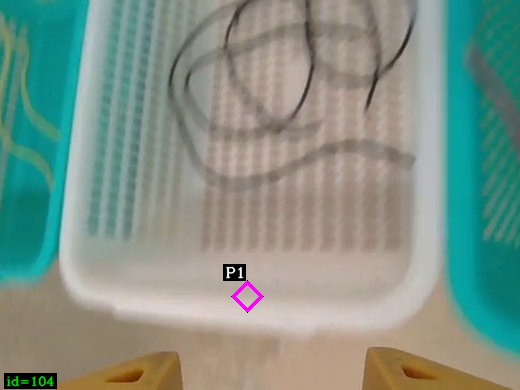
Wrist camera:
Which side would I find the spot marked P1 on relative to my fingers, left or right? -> left
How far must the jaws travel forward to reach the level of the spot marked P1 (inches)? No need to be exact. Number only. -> 6
